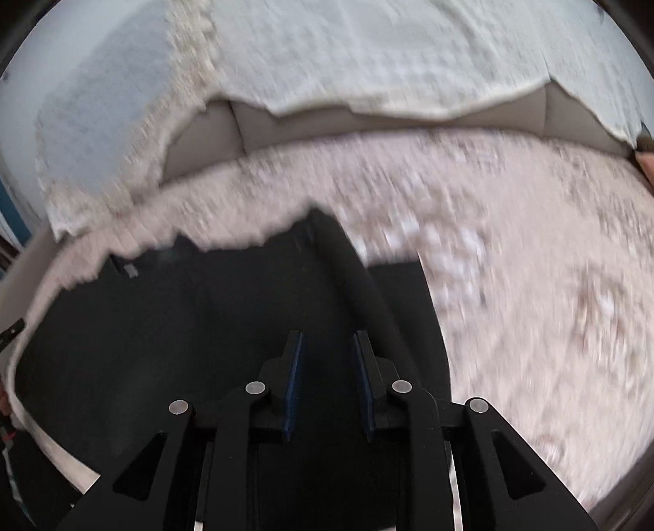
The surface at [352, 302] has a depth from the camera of 16.2 centimetres.
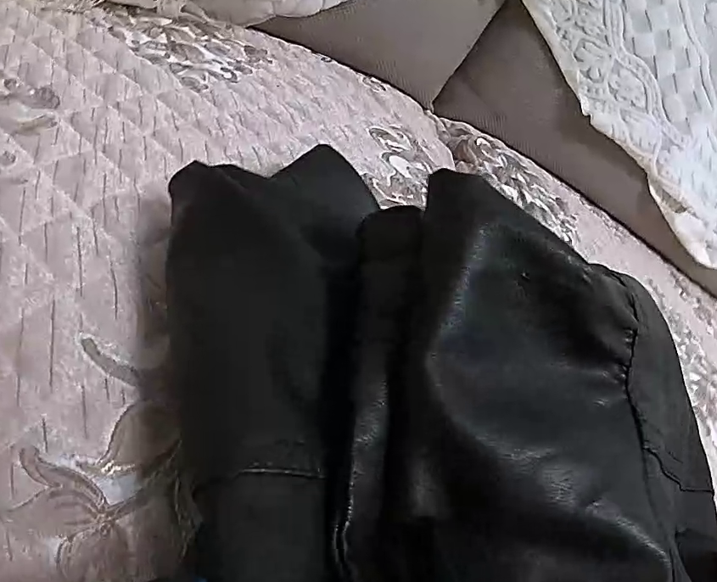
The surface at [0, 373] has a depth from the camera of 11.1 centimetres.
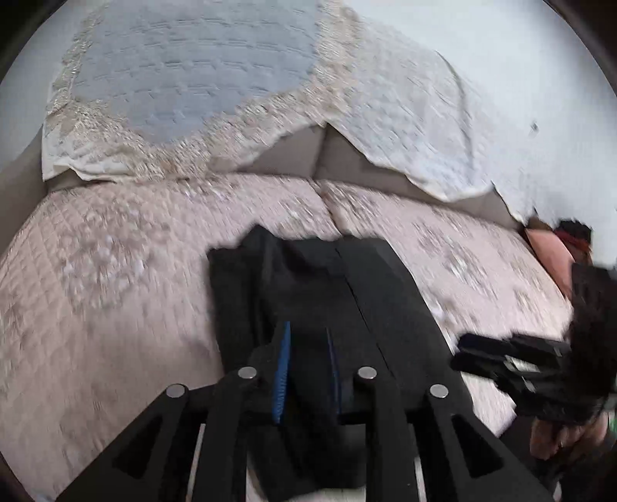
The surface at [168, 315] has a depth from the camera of 19.8 centimetres.
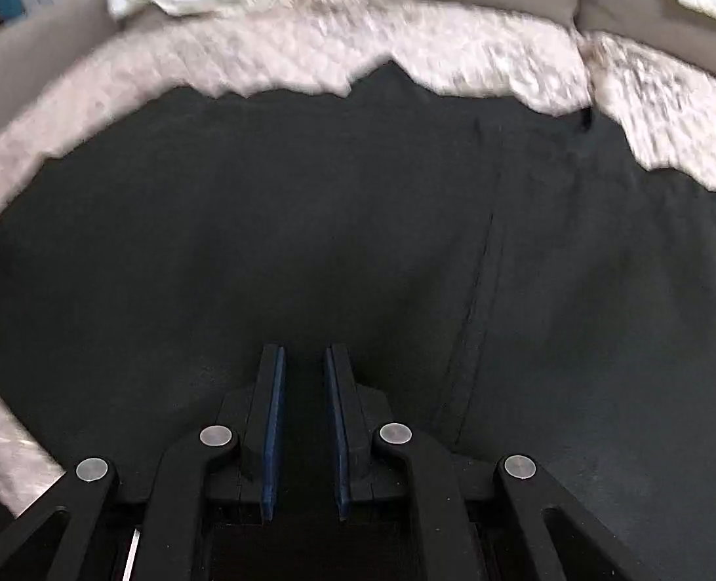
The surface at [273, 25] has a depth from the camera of 36.6 centimetres.
